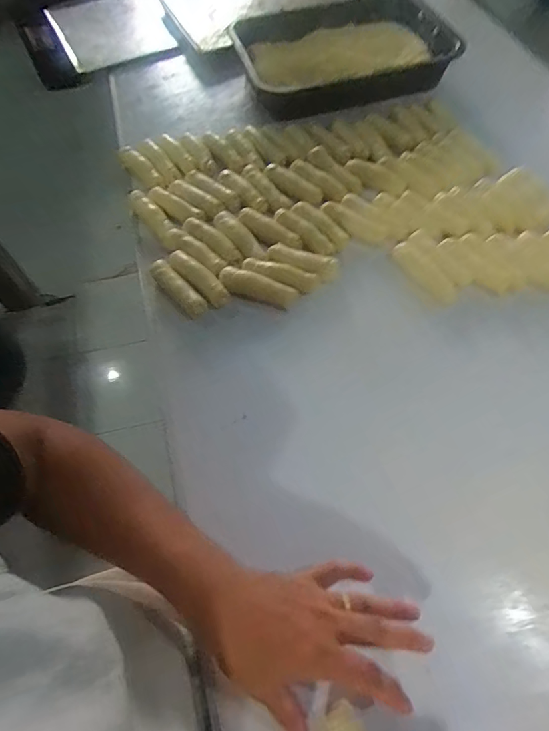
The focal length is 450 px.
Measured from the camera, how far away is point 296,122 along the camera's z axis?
2.512 ft

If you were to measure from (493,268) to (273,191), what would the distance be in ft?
1.050

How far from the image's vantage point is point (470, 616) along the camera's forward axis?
645 mm

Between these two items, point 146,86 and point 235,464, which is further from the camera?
point 146,86

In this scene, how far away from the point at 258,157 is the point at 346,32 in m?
0.415

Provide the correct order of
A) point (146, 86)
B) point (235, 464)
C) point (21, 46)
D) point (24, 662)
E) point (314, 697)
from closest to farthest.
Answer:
point (24, 662), point (314, 697), point (235, 464), point (146, 86), point (21, 46)

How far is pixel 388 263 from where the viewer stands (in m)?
0.588

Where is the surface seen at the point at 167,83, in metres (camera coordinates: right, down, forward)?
(-0.212, -0.560, 0.884)

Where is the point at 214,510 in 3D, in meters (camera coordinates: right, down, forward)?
(-0.090, 0.220, 0.673)

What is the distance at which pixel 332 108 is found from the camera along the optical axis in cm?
76.9

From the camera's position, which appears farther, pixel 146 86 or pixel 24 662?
pixel 146 86

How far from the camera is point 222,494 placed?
2.216 ft

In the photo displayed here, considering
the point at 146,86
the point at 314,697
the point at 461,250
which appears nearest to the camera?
the point at 314,697

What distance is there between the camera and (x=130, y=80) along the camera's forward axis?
89.9cm

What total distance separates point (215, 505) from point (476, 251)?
51.6 centimetres

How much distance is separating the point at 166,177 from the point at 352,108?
35.4cm

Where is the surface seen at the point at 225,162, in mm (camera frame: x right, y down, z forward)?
(-77, -321, 701)

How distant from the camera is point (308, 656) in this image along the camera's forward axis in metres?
0.305

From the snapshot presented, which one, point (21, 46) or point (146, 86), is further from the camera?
point (21, 46)

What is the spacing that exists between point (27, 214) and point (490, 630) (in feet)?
4.298

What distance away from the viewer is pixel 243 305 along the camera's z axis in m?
0.565

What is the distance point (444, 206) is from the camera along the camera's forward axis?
0.625m

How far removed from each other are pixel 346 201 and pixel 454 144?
215mm
